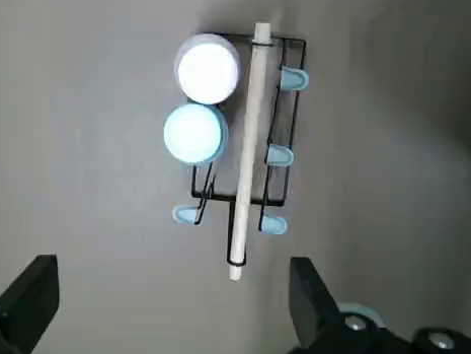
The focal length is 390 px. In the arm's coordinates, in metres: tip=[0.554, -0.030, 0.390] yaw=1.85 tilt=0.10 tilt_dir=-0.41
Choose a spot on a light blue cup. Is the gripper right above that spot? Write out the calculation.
Light blue cup: pixel (197, 129)
Where the gripper would land: (208, 138)
Offset right in the image ≈ -0.011 m
Offset up in the image ≈ 0.008 m
Image right, in the arm's axes = (cos(yaw), sin(yaw)) = (cos(1.85), sin(1.85)) = (-0.276, 0.961)
Image up, in the arm's axes = (-sin(yaw), cos(yaw)) = (-0.961, -0.276)
Move = offset right × image right + offset up × image up = -0.011 × (-0.276, 0.961) + 0.008 × (-0.961, -0.276) = (-0.005, -0.013) m
Target = tip + move = (0.554, -0.030) + (-0.005, -0.013) = (0.549, -0.043) m
Length of the move = √((-0.005)² + (-0.013)²) = 0.014 m
Lined up (within 0.02 m)? 0.014 < 0.02, so yes
